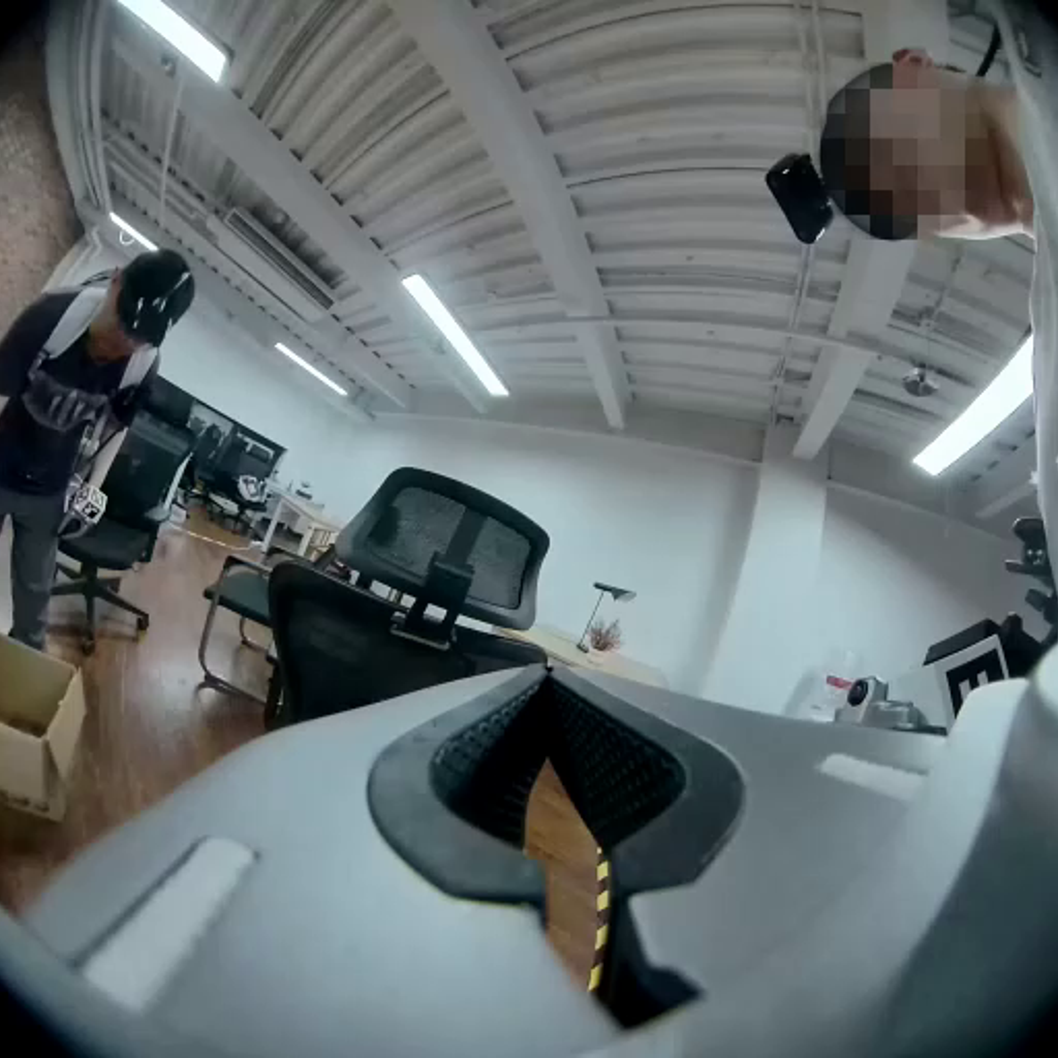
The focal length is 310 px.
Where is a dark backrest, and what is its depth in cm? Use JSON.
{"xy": [424, 519], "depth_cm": 44.5}
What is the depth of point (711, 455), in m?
2.44
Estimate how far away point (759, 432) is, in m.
2.33
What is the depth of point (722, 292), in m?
1.42
